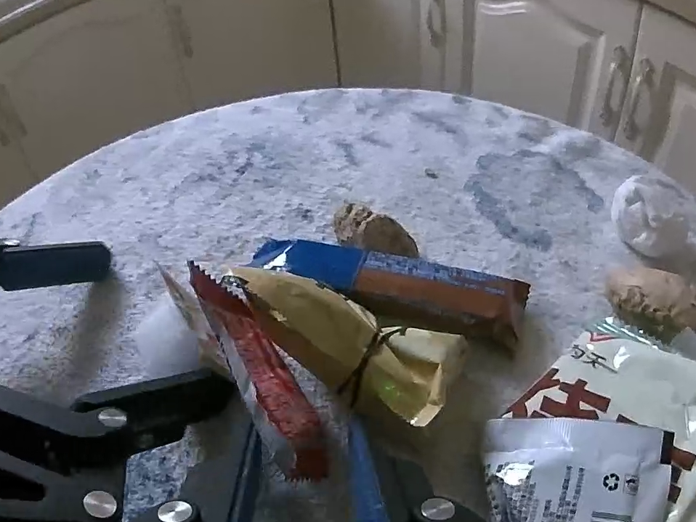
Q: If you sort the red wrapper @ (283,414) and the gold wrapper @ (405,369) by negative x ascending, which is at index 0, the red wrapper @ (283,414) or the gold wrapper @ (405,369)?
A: the gold wrapper
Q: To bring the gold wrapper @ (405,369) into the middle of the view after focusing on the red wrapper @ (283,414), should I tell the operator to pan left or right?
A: right
